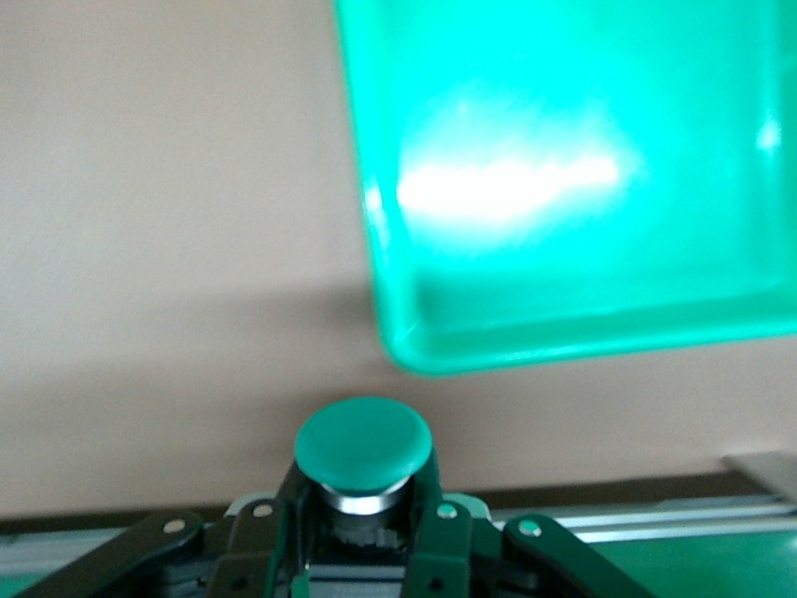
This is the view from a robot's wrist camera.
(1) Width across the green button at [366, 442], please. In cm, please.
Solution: For the green button at [366, 442], the width is 3.8 centimetres.
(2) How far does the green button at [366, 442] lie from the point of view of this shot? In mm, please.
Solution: The green button at [366, 442] is at a depth of 134 millimetres.
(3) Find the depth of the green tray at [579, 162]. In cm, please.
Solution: From where the picture was taken, the green tray at [579, 162] is about 27.6 centimetres away.
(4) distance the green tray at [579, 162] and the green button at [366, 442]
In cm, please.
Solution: The 3D distance between the green tray at [579, 162] and the green button at [366, 442] comes to 21.6 centimetres.
